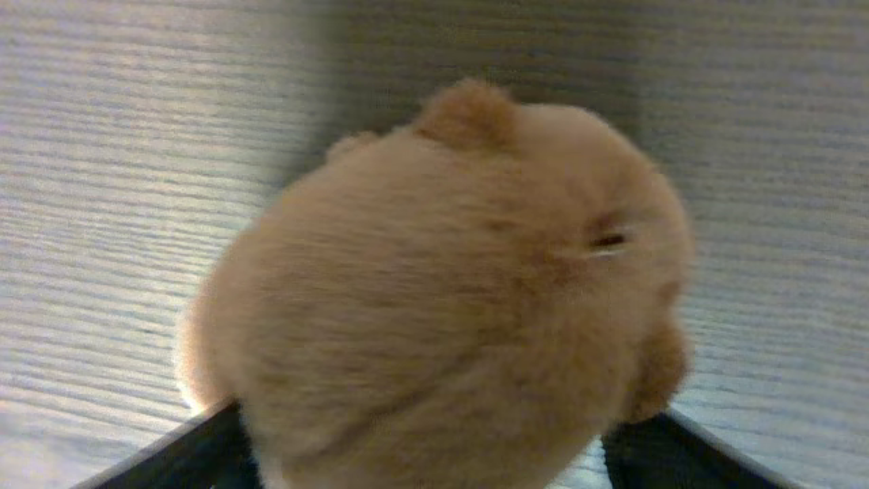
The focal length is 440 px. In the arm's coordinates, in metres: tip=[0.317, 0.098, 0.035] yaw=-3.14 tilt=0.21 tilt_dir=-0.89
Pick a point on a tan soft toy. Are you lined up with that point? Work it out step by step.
Tan soft toy: at (429, 325)
Going straight down, the gripper lands at: (456, 308)
Gap right in the image ≈ 0.001 m
Gap up in the image ≈ 0.024 m (measured in the arm's xy plane; from this camera angle, the point appears below the landing spot)
Image right, in the arm's axes = (cos(yaw), sin(yaw)) = (cos(-3.14), sin(-3.14)) = (-1.000, -0.002)
Image up, in the arm's axes = (-sin(yaw), cos(yaw)) = (0.002, -1.000)
Move = gap right · image right + gap up · image up = 0.001 · (-1.000, -0.002) + 0.024 · (0.002, -1.000) = (-0.001, -0.024) m
New position = tip + move = (0.317, 0.098) + (-0.001, -0.024) = (0.316, 0.074) m
Length of the move = √((-0.001)² + (-0.024)²) = 0.024 m
Lined up (within 0.02 m)? 0.024 ≥ 0.02, so no
